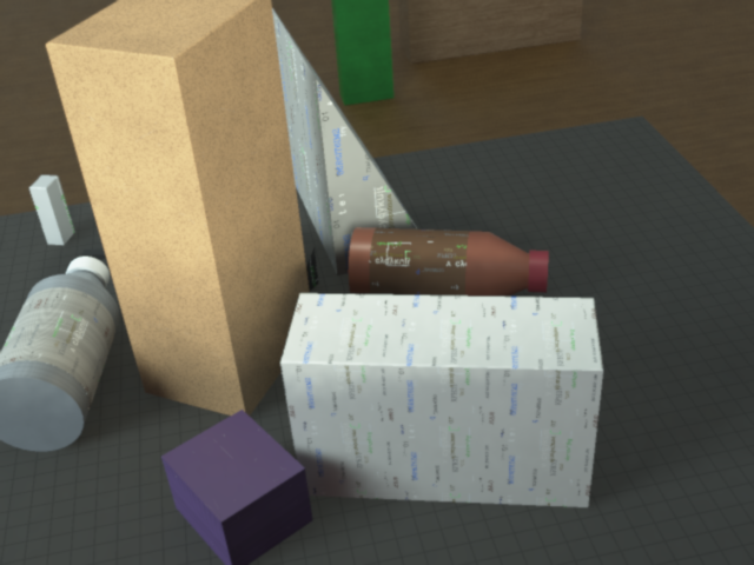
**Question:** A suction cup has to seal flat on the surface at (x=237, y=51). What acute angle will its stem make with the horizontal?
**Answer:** approx. 0 degrees

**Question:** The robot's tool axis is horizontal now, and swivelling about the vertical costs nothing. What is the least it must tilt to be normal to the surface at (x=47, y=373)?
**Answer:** approx. 60 degrees

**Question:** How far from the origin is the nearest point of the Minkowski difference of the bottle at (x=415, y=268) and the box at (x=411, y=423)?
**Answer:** approx. 10.6 centimeters

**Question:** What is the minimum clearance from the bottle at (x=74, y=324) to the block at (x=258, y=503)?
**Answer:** approx. 7.9 centimeters

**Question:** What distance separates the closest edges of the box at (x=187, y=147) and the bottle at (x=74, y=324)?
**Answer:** approx. 2.3 centimeters

